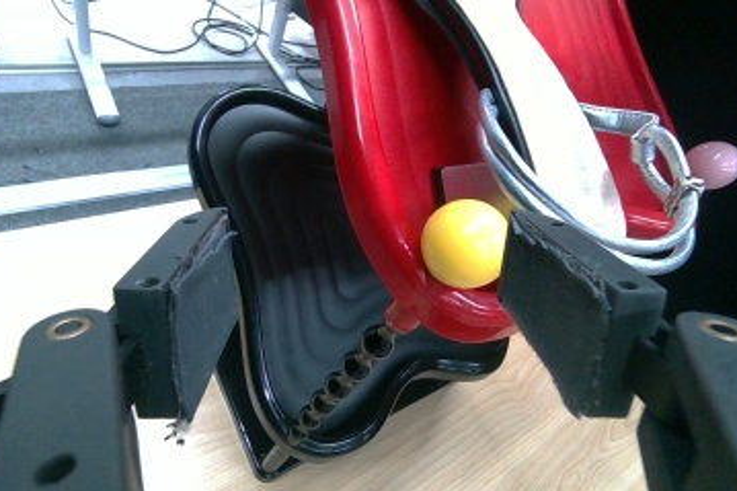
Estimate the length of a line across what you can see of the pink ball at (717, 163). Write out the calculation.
Physical size ≈ 2.9 cm
Opposite edges: (707, 142), (727, 183)
Size in pixels = √((727 − 707)² + (183 − 142)²) = 46 px
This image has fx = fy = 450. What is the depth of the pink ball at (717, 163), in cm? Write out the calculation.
Depth = focal length × physical size / size in pixels = 450 × 2.9 / 46 = 28.4 cm
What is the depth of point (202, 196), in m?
0.335
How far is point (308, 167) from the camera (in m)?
0.389
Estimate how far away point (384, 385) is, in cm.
38.3
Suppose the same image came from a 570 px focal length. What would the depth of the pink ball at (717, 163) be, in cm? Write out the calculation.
Depth = focal length × physical size / size in pixels = 570 × 2.9 / 46 = 35.9 cm
